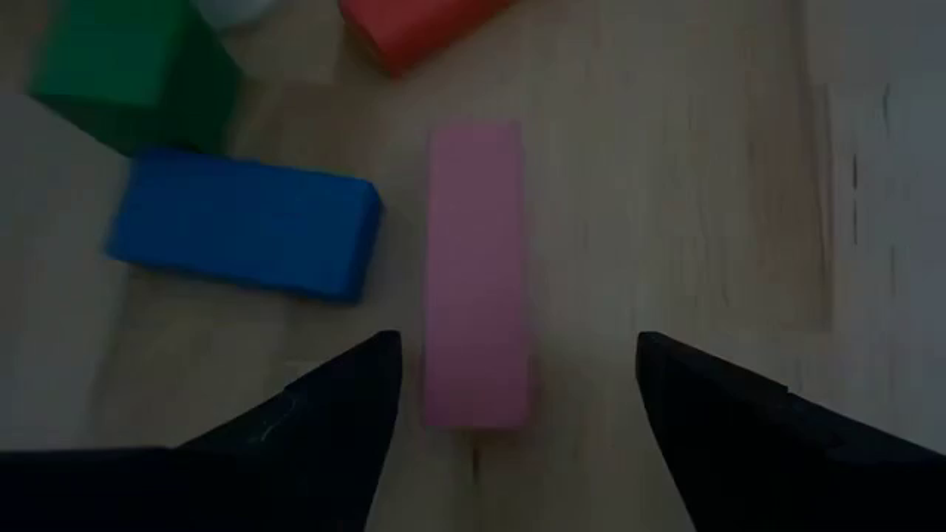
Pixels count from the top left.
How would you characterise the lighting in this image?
Dim and rather dark.
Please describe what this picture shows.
Several coloured blocks, including pink, blue, green and red ones, lie on a wooden surface, with two black gripper fingers reaching in from the bottom of the view.
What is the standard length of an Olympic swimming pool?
An Olympic swimming pool is 50 metres long.
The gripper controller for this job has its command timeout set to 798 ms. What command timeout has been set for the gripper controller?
The command timeout is set to 798 ms.
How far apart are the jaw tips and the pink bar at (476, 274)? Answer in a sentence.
I estimate 20 mm.
